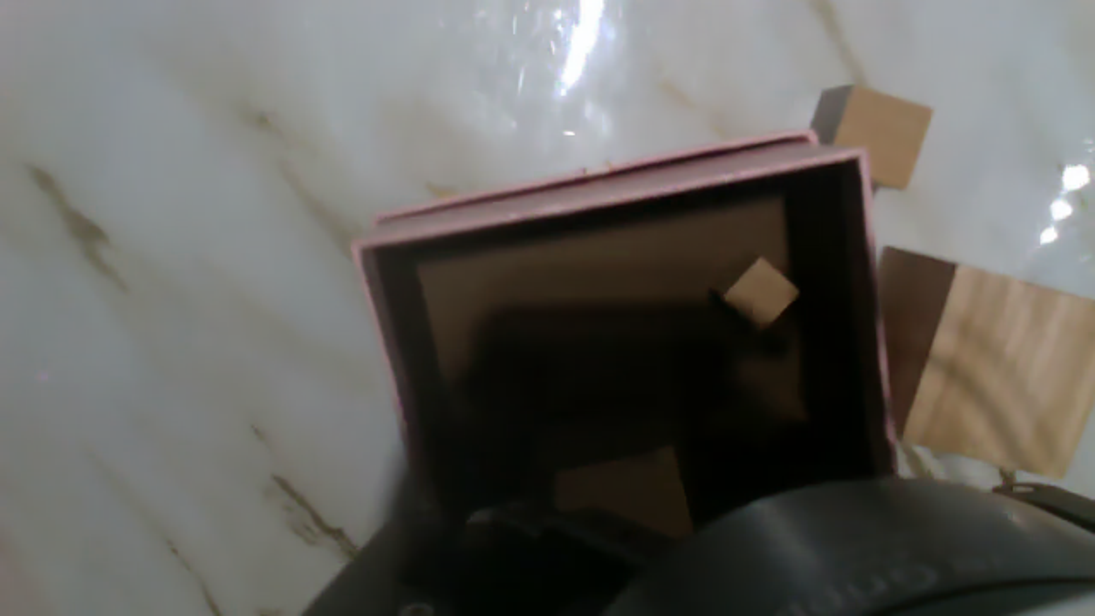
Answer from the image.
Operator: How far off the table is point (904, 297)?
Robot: About 1.2 in.
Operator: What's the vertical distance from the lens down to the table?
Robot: About 11.7 in.
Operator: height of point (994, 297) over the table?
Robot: About 2.2 in.
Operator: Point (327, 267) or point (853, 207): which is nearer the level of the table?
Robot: Point (327, 267).
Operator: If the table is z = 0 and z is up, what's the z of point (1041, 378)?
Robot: About 2.2 in.
